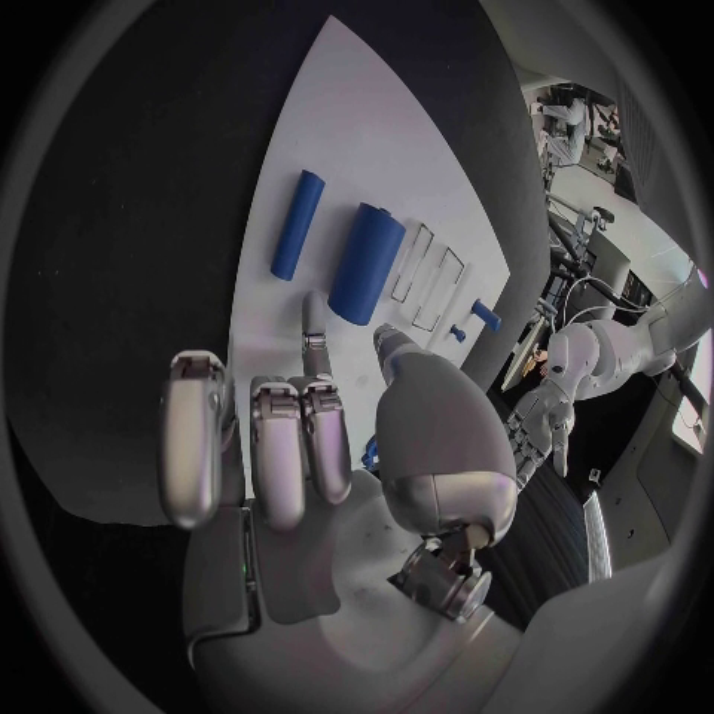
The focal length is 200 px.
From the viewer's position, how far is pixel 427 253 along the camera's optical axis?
0.505 feet

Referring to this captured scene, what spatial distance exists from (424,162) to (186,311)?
0.628 ft

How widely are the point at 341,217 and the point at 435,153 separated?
9.3cm

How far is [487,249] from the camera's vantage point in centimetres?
21.5

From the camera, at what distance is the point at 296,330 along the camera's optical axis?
0.147 metres

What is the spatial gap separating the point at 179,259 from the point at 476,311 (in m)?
0.320

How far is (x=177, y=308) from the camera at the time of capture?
0.098m

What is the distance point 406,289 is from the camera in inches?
6.46

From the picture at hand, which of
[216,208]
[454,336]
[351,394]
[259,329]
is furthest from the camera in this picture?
[454,336]

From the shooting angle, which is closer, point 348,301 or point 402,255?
point 348,301

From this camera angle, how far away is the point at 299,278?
0.420 ft

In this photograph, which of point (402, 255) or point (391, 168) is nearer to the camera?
point (391, 168)

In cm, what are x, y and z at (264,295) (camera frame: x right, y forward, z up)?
(-5.7, 12.1, 3.2)

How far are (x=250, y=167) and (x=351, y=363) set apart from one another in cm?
15.2

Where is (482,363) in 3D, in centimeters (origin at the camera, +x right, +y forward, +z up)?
(33.1, 44.6, -1.5)

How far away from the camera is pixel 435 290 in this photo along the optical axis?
176mm

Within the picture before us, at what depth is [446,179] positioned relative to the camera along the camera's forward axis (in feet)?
0.453

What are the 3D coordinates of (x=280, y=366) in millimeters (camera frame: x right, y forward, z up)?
(-58, 154, -7)

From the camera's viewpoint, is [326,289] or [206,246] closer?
[206,246]

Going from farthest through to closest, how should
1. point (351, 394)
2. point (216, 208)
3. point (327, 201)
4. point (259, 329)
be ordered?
point (351, 394) → point (259, 329) → point (327, 201) → point (216, 208)

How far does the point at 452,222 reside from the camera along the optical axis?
0.166m

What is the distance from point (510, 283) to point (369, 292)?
377 mm

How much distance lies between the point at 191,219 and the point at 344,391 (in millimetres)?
177
